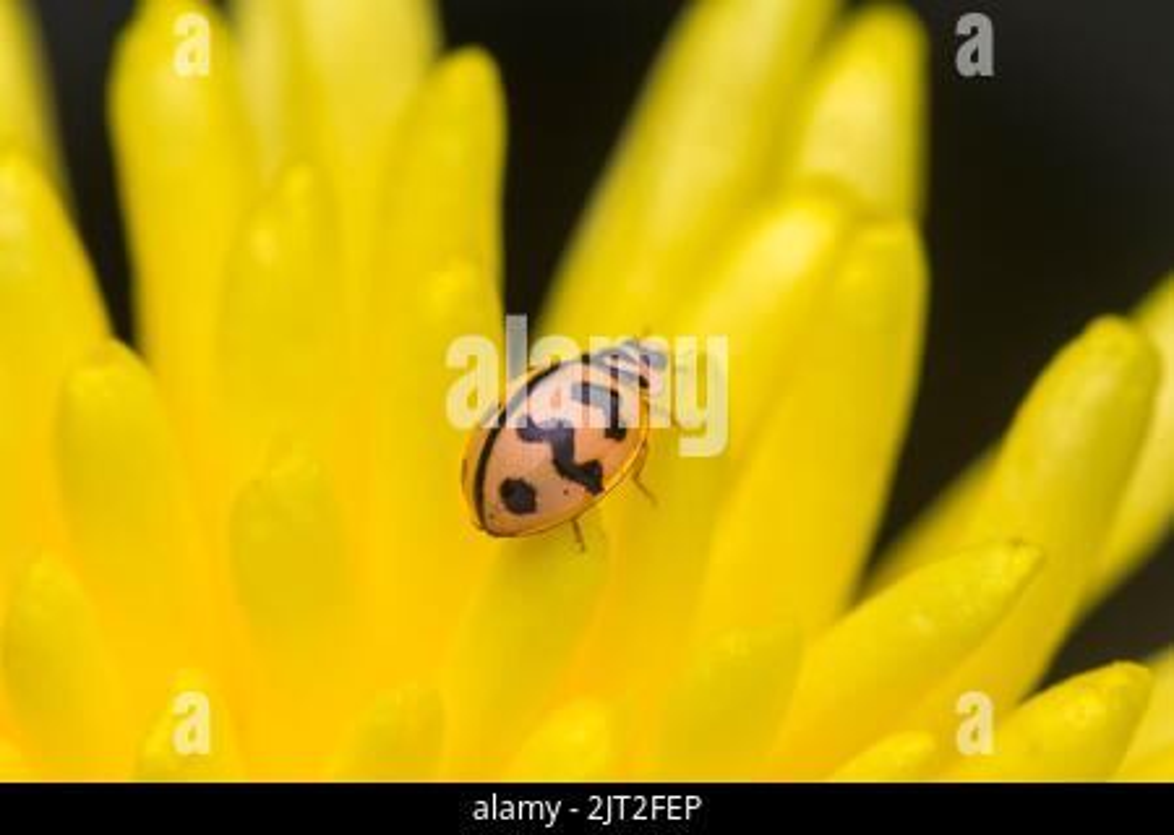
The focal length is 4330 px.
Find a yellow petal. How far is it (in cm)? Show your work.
Pixel: (421, 343)
Endpoints: (410, 671), (463, 50)
Span in the image = sqrt((463 - 410)**2 + (671 - 50)**2) = 623 px
True span ~ 1.3 cm
Depth = focal length * true span / span in the image = 4330 * 1.3 / 623 = 9.0 cm
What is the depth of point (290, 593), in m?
0.087
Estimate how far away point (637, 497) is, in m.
0.089
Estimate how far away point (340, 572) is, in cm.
8.7
